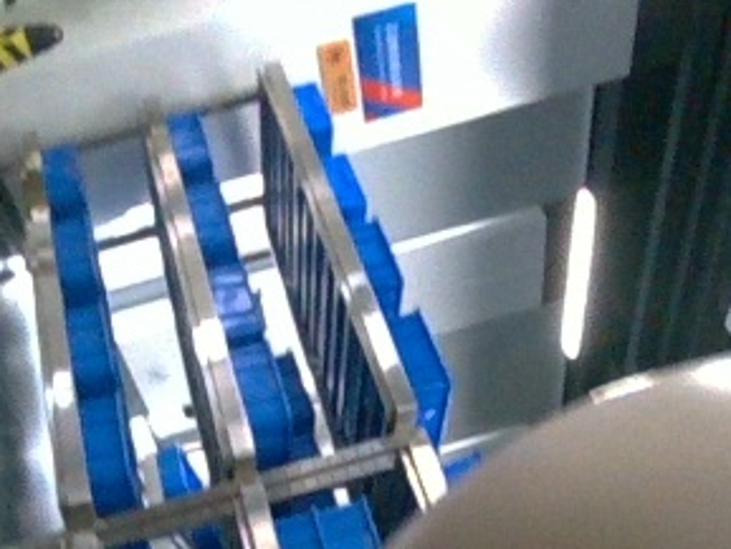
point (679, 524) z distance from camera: 7 cm.
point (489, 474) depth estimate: 9 cm.
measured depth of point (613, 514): 8 cm.
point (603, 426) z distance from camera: 9 cm.
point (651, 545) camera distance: 7 cm.
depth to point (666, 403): 9 cm.
